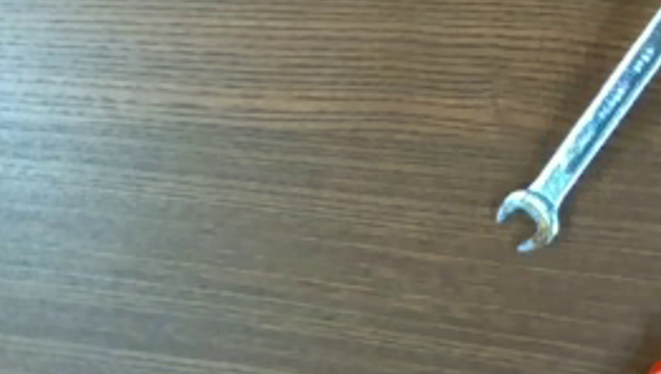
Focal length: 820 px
| sensor-to-spot at 586,34 distance | 27 centimetres |
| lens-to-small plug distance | not found |
| distance camera to the spot at 594,183 | 27 centimetres |
| slim silver metal open-ended wrench (x, y) | 637,66 |
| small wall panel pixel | not found |
